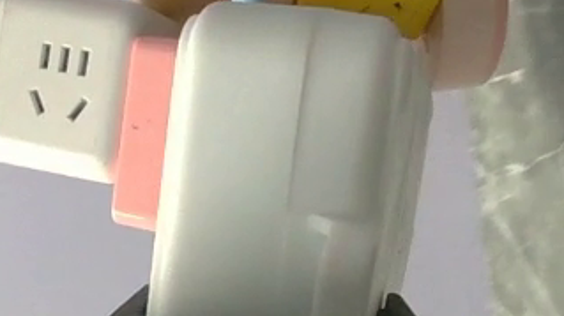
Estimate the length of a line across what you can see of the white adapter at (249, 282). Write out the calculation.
True span ~ 3.3 cm
Edges: (153, 269), (383, 300)
Apparent span = sqrt((383 - 153)**2 + (300 - 269)**2) = 232 px
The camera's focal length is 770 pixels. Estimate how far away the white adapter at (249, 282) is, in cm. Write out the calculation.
Depth = focal length * true span / apparent span = 770 * 3.3 / 232 = 11.0 cm
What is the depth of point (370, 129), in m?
0.102
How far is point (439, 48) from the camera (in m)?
0.281
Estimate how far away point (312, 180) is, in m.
0.103
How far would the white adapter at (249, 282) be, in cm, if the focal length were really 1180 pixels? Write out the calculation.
Depth = focal length * true span / apparent span = 1180 * 3.3 / 232 = 16.8 cm
